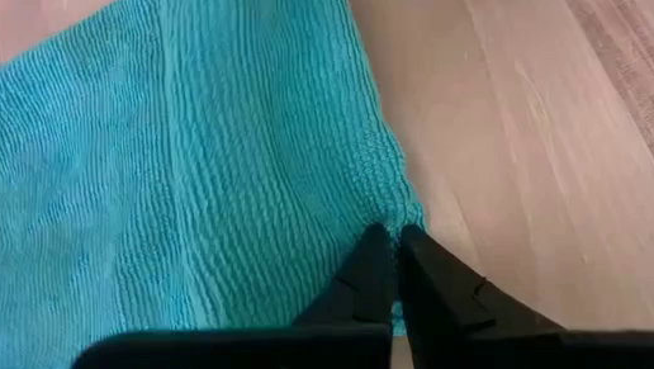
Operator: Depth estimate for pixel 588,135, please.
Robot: 0.095 m.
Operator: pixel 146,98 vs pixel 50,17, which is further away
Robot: Pixel 50,17.
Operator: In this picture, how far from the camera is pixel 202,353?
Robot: 0.036 m.
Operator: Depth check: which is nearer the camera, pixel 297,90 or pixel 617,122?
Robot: Pixel 617,122.
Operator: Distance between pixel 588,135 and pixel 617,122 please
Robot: 0.007 m.
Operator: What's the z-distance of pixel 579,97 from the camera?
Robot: 0.097 m.
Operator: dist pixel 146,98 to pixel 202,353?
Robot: 0.128 m.
